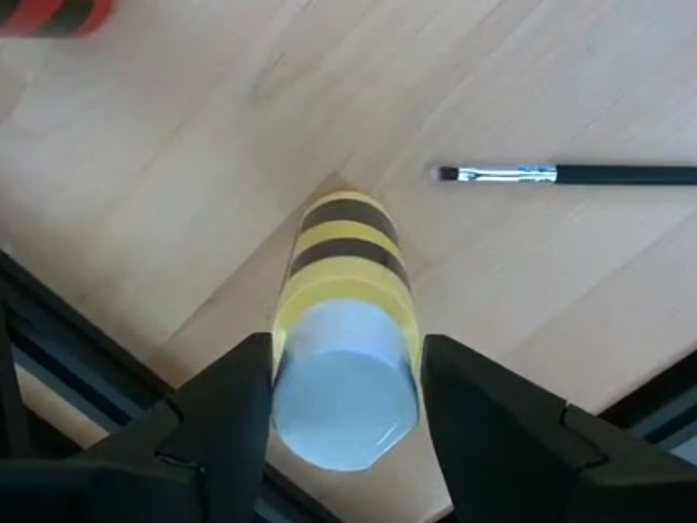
[request] From this vantage point, how far off is the thin dark paintbrush at column 625, row 174?
[reply] 17.9 cm.
[request] What depth would a depth sensor at the camera report for the surface at column 295, row 448?
[reply] 9.9 cm.
[request] What is the depth value of the small paint bottle at column 340, row 333?
[reply] 9.8 cm.
